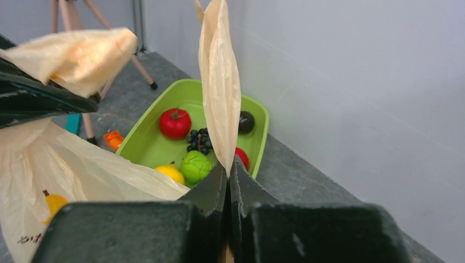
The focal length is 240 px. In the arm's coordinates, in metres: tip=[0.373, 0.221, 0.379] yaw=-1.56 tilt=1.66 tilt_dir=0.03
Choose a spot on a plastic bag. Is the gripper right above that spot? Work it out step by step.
Plastic bag: at (217, 57)
Going straight down, the gripper lands: below the picture
Error right in the picture ≈ -0.019 m
Error up in the picture ≈ 0.019 m
Picture right, in the arm's axes = (cos(yaw), sin(yaw)) = (cos(-1.56), sin(-1.56)) = (0.011, -1.000)
Picture up, in the arm's axes = (-sin(yaw), cos(yaw)) = (1.000, 0.011)
Move = error right × picture right + error up × picture up = -0.019 × (0.011, -1.000) + 0.019 × (1.000, 0.011) = (0.019, 0.019) m
Target = tip + move = (0.373, 0.221) + (0.019, 0.019) = (0.392, 0.240) m
Length of the move = √(0.019² + 0.019²) = 0.027 m
Lined up (within 0.02 m)? 0.027 ≥ 0.02, so no
